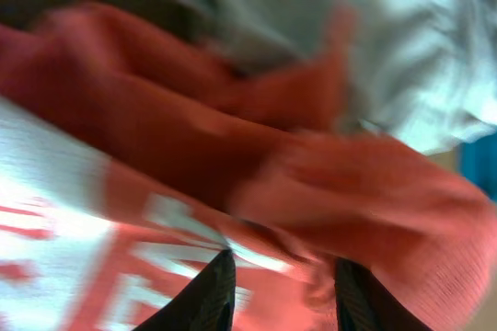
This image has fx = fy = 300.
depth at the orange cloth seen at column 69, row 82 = 0.116 metres
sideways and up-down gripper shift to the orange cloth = Left by 0.086 metres and up by 0.052 metres
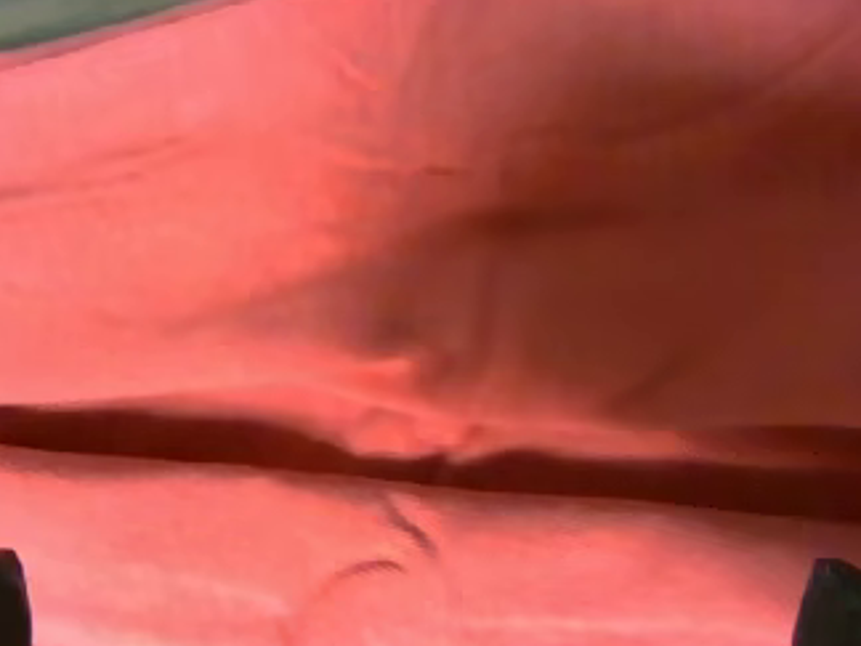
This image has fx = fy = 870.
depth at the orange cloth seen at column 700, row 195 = 0.153 metres
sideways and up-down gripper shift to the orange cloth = Right by 0.051 metres and up by 0.026 metres
